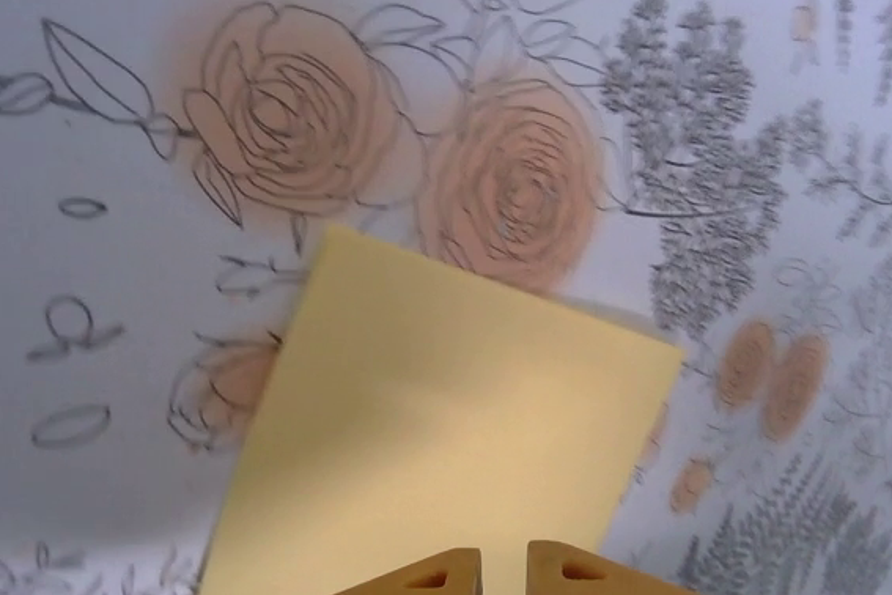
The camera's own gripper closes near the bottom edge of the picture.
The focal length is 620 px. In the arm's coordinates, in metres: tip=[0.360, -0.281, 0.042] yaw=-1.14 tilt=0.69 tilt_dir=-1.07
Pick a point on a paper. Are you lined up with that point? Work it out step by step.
Paper: pixel (447, 410)
Going straight down, the gripper lands at: (400, 484)
Offset right in the image ≈ 0.011 m
Offset up in the image ≈ 0.012 m
Image right, in the arm's axes = (cos(yaw), sin(yaw)) = (cos(-1.14), sin(-1.14)) = (0.418, -0.909)
Image up, in the arm's axes = (-sin(yaw), cos(yaw)) = (0.909, 0.418)
Move = offset right · image right + offset up · image up = 0.011 · (0.418, -0.909) + 0.012 · (0.909, 0.418) = (0.016, -0.005) m
Target = tip + move = (0.360, -0.281) + (0.016, -0.005) = (0.376, -0.286) m
Distance to move = √(0.016² + (-0.005)²) = 0.017 m
Lined up (within 0.02 m)? 0.017 < 0.02, so yes
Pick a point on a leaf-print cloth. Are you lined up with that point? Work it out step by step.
Leaf-print cloth: pixel (735, 161)
Going straight down, the gripper lands at: (400, 484)
Offset right in the image ≈ 0.095 m
Offset up in the image ≈ 0.050 m
Image right, in the arm's axes = (cos(yaw), sin(yaw)) = (cos(-1.14), sin(-1.14)) = (0.418, -0.909)
Image up, in the arm's axes = (-sin(yaw), cos(yaw)) = (0.909, 0.418)
Move = offset right · image right + offset up · image up = 0.095 · (0.418, -0.909) + 0.050 · (0.909, 0.418) = (0.085, -0.065) m
Target = tip + move = (0.360, -0.281) + (0.085, -0.065) = (0.445, -0.346) m
Distance to move = √(0.085² + (-0.065)²) = 0.107 m
Lined up (within 0.02 m)? 0.107 ≥ 0.02, so no
